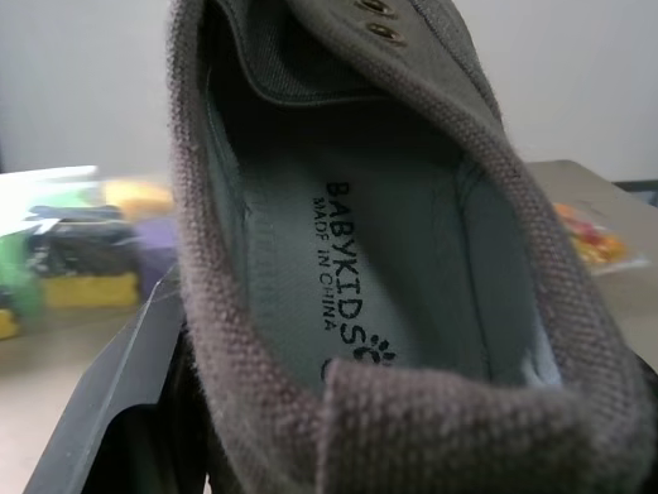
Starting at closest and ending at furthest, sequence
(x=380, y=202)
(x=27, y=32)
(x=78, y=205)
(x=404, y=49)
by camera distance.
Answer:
(x=404, y=49)
(x=380, y=202)
(x=78, y=205)
(x=27, y=32)

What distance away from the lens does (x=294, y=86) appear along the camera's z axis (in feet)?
0.324

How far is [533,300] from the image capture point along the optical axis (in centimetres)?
6.9

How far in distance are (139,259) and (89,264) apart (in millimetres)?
35

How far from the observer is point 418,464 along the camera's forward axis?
53 mm

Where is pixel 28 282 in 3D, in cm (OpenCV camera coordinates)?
(-20.7, 2.4, 32.9)

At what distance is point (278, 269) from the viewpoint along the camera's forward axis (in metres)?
0.103

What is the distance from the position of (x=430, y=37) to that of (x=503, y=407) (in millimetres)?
74

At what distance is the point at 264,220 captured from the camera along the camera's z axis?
4.22 inches

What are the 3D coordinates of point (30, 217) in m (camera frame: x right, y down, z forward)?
(-0.215, -0.021, 0.344)

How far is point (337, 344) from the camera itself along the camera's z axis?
9.6cm

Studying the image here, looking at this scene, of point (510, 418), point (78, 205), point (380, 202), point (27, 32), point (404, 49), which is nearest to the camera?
point (510, 418)

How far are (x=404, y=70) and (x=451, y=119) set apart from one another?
1.4cm

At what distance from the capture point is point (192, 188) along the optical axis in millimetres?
61

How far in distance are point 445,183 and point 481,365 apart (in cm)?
3.8

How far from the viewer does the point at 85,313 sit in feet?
1.198

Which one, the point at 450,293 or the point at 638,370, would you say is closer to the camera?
the point at 638,370

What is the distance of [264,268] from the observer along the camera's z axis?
101mm

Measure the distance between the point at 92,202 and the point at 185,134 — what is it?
0.349m

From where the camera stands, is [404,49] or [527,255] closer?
[527,255]

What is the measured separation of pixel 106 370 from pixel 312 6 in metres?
0.069

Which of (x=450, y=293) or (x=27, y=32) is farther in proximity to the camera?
(x=27, y=32)

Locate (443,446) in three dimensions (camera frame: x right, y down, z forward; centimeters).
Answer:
(1.2, 2.1, 5.3)
